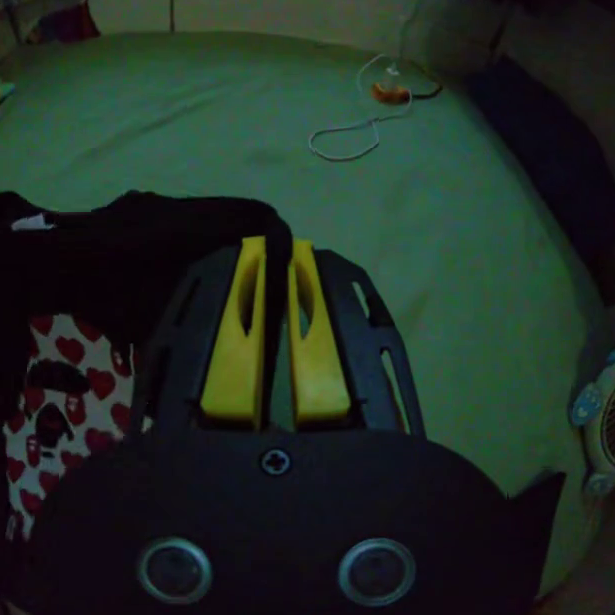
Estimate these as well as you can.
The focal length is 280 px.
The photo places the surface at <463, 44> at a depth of 0.861 metres.
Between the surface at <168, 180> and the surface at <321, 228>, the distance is 0.327 metres.
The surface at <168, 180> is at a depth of 0.481 metres.
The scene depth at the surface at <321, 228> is 0.499 metres.
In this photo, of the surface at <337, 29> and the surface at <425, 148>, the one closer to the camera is the surface at <425, 148>.
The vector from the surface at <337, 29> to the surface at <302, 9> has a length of 0.189 metres.
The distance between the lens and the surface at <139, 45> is 0.694 metres.
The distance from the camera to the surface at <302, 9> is 0.762 metres.
